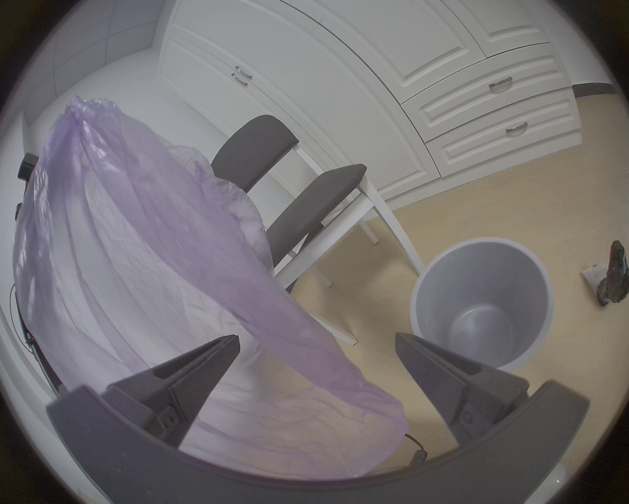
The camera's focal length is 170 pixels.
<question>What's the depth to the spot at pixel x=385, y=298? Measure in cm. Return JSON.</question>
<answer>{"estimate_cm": 59.0}</answer>
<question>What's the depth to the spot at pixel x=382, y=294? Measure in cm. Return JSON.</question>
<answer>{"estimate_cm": 61.3}</answer>
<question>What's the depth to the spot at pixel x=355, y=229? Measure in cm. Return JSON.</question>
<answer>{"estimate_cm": 107.4}</answer>
